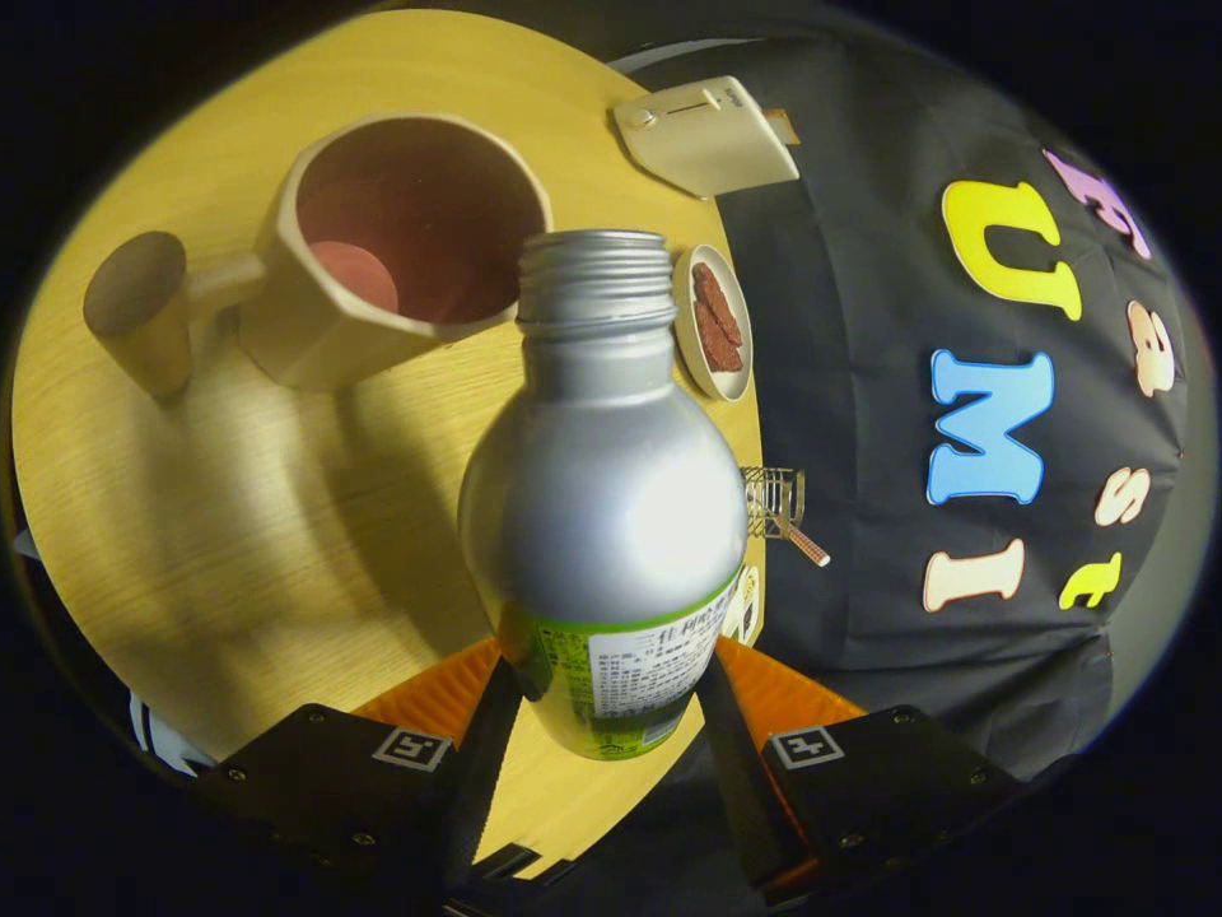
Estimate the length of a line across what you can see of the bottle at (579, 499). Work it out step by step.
True size: about 6.1 cm
Opposite edges: (461, 539), (731, 450)
Apparent size = sqrt((731 - 461)^2 + (539 - 450)^2) = 284 px
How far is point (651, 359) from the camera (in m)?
0.075
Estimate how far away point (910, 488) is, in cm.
70.3
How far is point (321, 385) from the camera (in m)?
0.150
